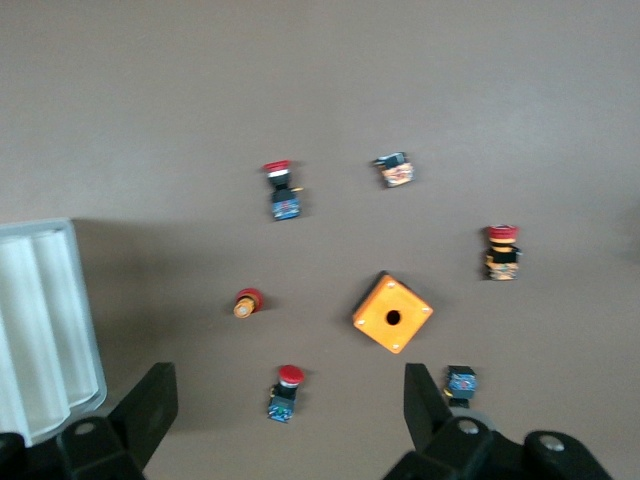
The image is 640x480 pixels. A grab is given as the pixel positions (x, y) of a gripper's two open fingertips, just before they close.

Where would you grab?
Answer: [[375, 178], [411, 159]]

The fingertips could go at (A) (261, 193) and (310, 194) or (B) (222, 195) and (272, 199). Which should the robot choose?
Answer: A

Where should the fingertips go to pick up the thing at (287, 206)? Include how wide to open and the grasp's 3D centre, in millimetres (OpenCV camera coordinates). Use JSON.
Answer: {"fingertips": [[265, 193], [302, 186]], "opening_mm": 53, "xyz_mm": [-54, -75, 538]}

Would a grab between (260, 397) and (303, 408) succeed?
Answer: Yes

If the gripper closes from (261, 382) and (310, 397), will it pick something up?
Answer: Yes

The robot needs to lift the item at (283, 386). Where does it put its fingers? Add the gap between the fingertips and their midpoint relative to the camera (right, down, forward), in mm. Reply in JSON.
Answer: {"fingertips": [[267, 385], [303, 395]], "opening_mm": 56, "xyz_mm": [-56, 221, 585]}

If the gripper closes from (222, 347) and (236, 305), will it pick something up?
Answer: No

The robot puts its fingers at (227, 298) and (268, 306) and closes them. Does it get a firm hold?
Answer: Yes

